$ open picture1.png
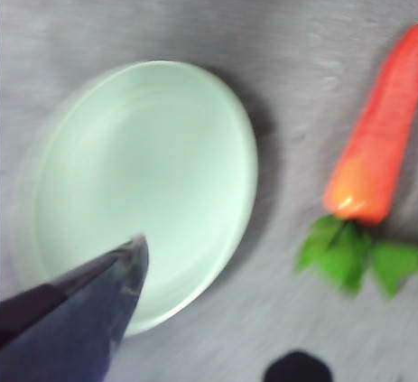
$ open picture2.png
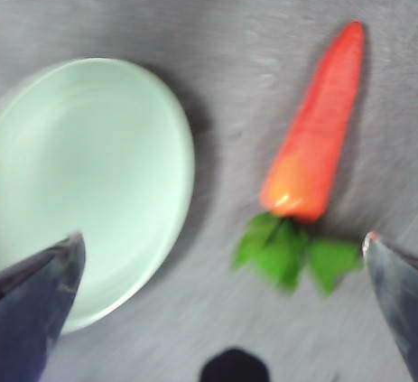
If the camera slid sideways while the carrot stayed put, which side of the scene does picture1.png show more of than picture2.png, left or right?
Left.
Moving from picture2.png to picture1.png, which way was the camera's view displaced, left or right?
Left.
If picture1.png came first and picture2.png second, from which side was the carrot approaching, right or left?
Right.
